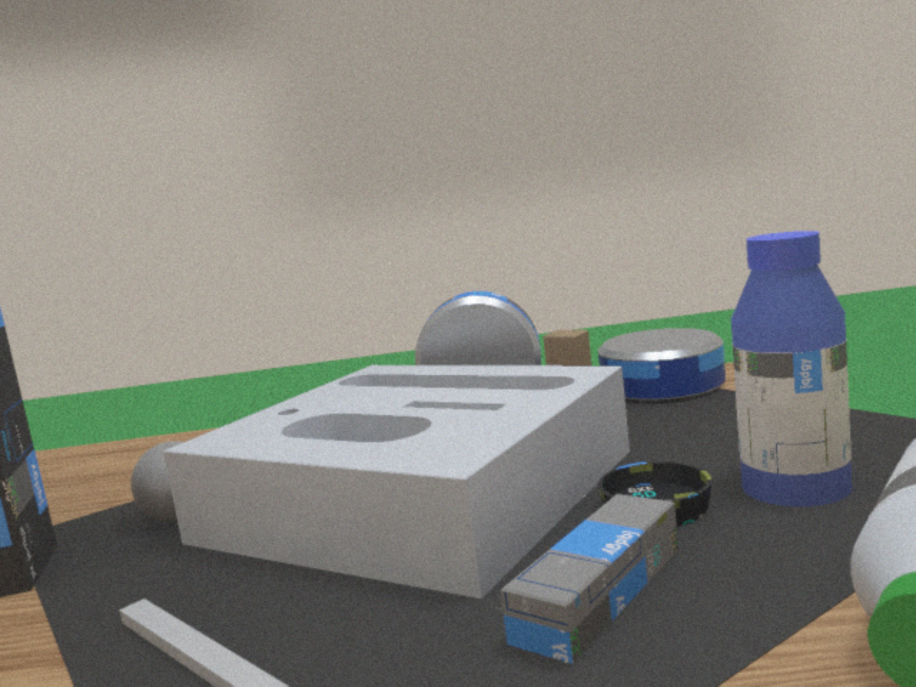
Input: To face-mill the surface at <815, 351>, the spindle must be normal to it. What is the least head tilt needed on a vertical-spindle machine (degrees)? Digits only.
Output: 89
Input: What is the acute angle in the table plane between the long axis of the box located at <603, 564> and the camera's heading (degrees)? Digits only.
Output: 39
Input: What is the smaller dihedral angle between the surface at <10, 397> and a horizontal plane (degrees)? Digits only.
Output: 90
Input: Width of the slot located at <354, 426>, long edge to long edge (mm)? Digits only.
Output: 39
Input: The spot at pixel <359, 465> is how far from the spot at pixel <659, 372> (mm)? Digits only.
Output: 258
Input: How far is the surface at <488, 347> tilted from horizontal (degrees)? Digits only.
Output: 90
